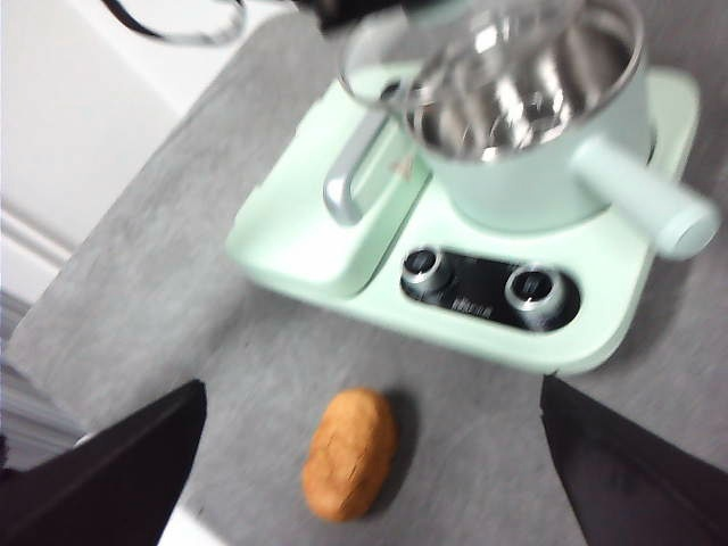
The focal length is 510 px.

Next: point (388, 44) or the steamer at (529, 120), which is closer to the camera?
That's the steamer at (529, 120).
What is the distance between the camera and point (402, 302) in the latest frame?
Close to 385 mm.
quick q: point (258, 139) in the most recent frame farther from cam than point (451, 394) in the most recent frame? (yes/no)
yes
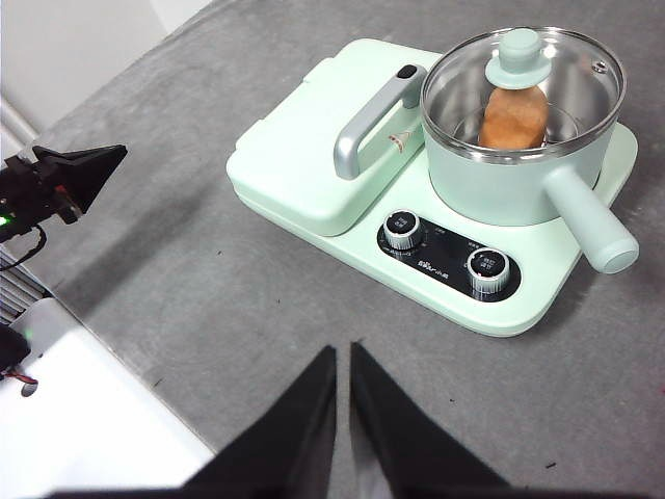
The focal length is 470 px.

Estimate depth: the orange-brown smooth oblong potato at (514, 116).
Looks like 377 mm.
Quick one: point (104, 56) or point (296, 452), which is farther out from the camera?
It would be point (104, 56).
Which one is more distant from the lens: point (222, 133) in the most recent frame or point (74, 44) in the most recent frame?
Point (74, 44) in the most recent frame.
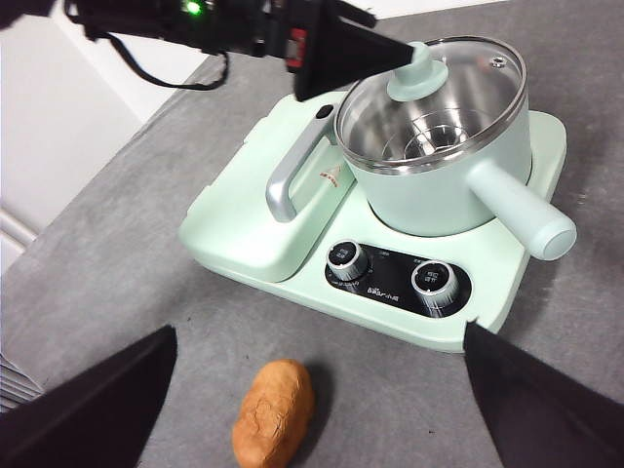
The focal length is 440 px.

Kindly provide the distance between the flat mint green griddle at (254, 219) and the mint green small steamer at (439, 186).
Close to 196 mm.
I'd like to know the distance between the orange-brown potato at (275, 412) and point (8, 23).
approx 331 mm
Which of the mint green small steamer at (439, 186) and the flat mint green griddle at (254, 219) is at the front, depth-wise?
Should be the mint green small steamer.
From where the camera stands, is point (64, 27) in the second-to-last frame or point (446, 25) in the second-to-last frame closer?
Pretty sure it's point (446, 25) in the second-to-last frame.
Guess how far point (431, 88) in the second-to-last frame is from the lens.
415 mm or so.
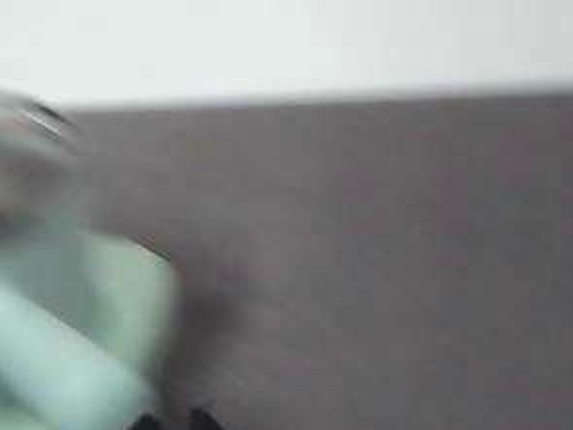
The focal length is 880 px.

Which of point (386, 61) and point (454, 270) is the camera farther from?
That would be point (386, 61).
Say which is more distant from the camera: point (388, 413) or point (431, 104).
It would be point (431, 104).
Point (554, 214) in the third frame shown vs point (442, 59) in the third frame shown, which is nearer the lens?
It's point (554, 214) in the third frame shown.
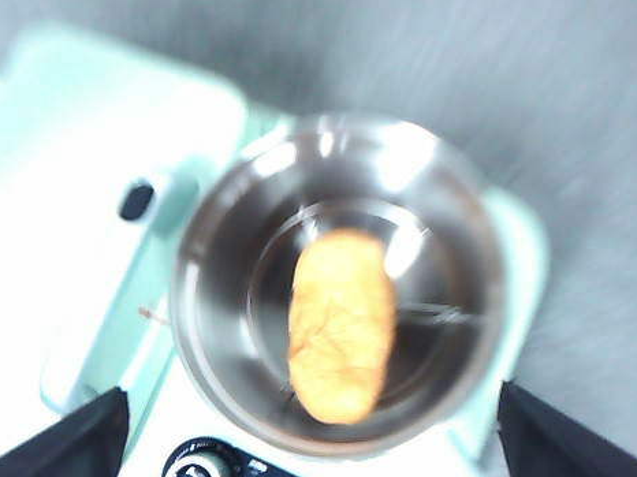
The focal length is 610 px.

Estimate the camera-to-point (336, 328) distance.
276 mm from the camera.
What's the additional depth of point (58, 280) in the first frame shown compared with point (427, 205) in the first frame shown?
Around 385 mm, I think.
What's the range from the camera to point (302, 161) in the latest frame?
282 mm, roughly.
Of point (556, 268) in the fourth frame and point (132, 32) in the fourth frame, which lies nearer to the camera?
Point (556, 268) in the fourth frame, I think.
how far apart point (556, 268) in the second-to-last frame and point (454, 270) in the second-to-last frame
Just about 51 mm.
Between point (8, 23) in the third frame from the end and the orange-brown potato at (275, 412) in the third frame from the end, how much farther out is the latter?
Around 79 mm, I think.
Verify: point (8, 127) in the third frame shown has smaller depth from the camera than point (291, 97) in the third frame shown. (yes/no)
no
